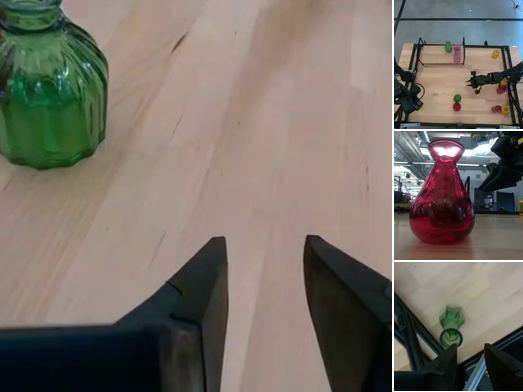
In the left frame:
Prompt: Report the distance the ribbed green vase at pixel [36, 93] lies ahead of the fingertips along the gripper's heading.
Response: 6.6 centimetres in the pointing direction.

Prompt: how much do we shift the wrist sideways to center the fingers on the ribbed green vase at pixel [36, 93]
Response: For the ribbed green vase at pixel [36, 93]: 9.5 centimetres to the left.

